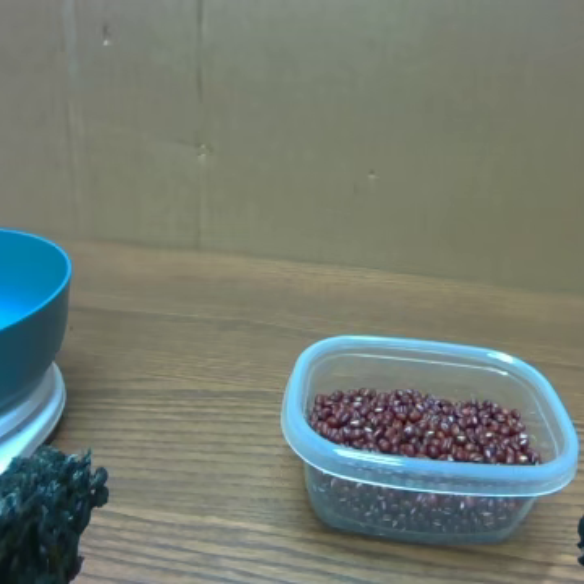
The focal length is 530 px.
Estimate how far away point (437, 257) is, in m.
0.63
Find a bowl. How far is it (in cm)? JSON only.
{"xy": [383, 495], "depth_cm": 26.2}
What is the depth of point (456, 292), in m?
0.59
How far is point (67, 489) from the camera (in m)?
0.09
